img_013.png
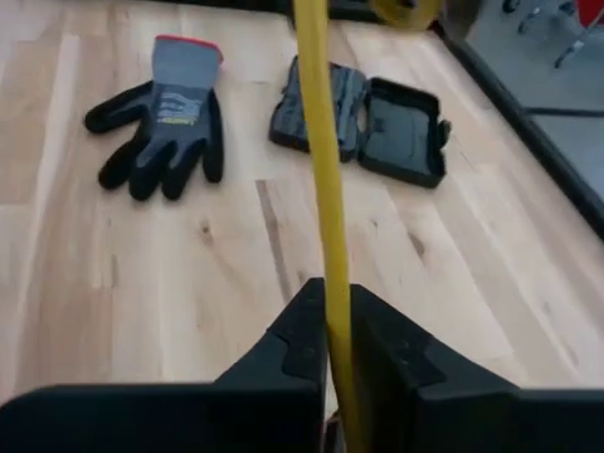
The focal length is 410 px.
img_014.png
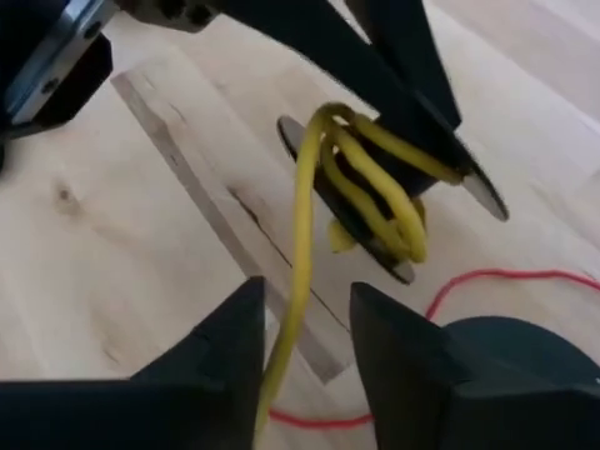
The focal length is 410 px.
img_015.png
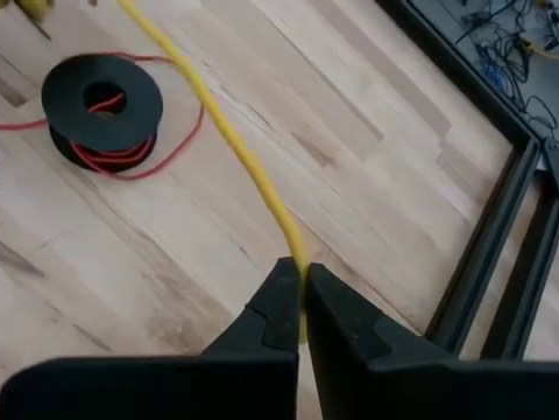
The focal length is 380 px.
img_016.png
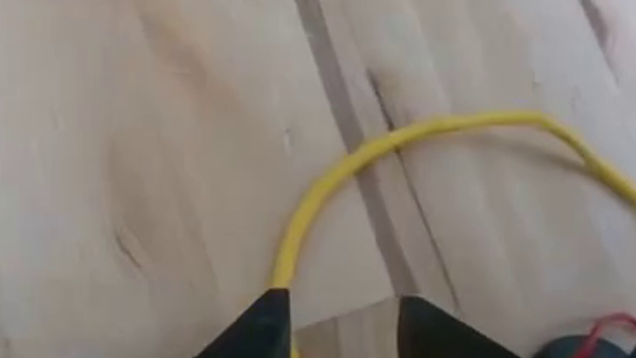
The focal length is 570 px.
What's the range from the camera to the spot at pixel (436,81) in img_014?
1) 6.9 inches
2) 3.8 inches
2)

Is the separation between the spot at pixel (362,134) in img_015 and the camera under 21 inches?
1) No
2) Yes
2)

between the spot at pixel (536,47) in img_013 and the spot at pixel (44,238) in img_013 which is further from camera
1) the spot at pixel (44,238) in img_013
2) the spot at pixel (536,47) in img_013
2)

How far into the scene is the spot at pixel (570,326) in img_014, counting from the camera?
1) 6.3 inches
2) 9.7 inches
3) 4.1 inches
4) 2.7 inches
1)

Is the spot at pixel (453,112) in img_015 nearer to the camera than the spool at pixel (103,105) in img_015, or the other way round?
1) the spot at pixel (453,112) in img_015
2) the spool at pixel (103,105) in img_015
2)

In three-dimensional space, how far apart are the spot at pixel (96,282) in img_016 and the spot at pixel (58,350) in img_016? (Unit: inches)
0.6 inches

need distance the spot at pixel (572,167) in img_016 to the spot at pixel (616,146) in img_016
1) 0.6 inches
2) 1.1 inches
2)

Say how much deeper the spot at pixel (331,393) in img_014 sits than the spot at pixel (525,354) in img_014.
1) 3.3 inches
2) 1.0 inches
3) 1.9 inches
2)

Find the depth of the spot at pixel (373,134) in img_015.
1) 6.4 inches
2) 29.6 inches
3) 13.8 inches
3)

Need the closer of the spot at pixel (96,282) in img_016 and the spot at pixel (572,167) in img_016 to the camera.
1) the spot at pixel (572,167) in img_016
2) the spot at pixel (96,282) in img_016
2)

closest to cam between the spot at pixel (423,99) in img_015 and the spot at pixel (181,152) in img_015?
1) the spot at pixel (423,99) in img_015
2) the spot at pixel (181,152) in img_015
2)

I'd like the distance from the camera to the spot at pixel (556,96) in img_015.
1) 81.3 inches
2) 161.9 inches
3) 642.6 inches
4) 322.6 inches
1)

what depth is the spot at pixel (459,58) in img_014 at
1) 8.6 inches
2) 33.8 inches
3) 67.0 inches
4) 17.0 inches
1)

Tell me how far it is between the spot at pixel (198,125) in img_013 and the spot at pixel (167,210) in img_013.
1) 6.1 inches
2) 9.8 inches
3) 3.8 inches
3)

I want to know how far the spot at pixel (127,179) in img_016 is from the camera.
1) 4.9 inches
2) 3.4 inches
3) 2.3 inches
1)

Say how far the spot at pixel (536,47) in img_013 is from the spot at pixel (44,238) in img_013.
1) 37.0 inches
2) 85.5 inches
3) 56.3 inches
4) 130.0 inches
4)

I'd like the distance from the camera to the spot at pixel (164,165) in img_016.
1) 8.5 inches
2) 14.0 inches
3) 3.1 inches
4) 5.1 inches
4)

